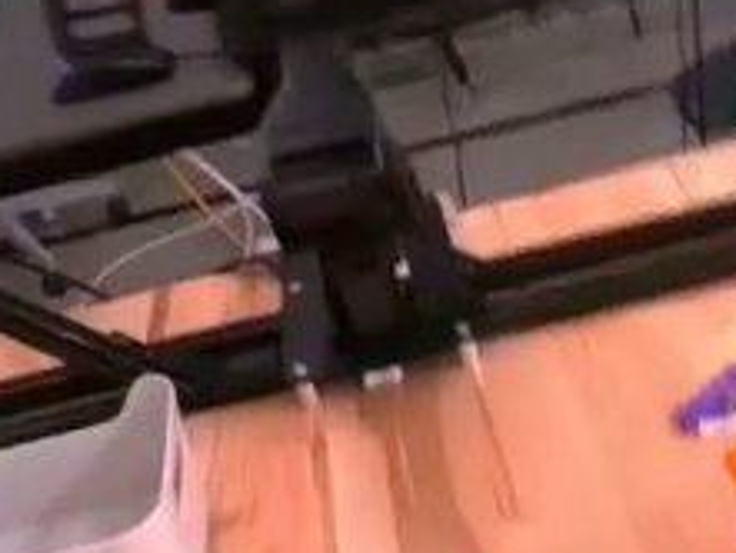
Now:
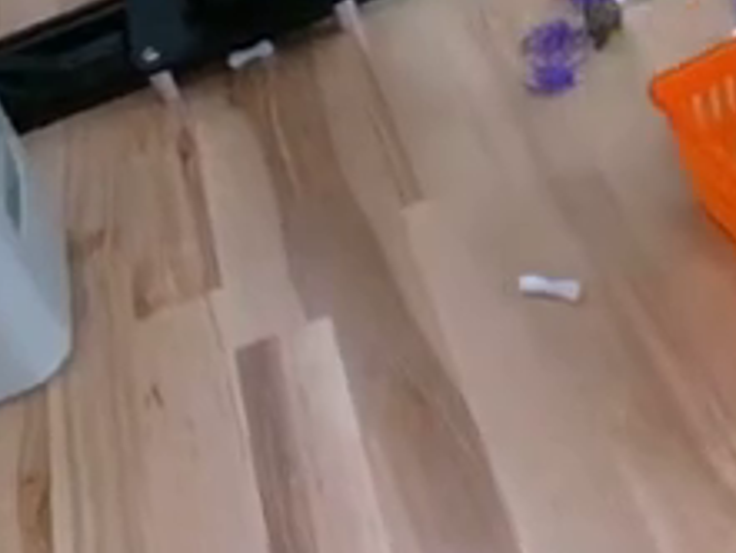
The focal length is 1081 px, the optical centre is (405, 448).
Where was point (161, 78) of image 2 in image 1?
[305, 388]
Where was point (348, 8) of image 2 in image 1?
[469, 348]
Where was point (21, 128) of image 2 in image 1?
[185, 420]
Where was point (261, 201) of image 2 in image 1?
[381, 505]
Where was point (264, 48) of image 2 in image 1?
[394, 371]
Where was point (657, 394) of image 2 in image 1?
out of view
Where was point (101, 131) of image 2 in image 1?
[246, 425]
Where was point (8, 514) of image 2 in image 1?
out of view
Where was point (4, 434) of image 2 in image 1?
out of view
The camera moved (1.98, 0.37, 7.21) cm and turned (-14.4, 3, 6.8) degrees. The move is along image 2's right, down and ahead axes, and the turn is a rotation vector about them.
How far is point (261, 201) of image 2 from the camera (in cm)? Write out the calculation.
In image 1: (381, 505)
Lens distortion: small
With the camera's turn undone = (381, 505) rotated by (14.4, -3, -6.8) degrees = (314, 237)
Parallax in x = 314 - 261 = 53 px
Pixels from centre = 314 - 405 = -91 px
Depth = (focal length * move right - pixels from centre * move ahead) / parallax = (1081 * 1.98 - (-91) * 7.21) / 53 = (2140.38 - (-656.11)) / 53 = 2796.49 / 53 = 52.8 cm
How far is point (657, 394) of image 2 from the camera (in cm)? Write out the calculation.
In image 1: out of view, so can't triangulate
Estimated depth ≈ 39.7 cm
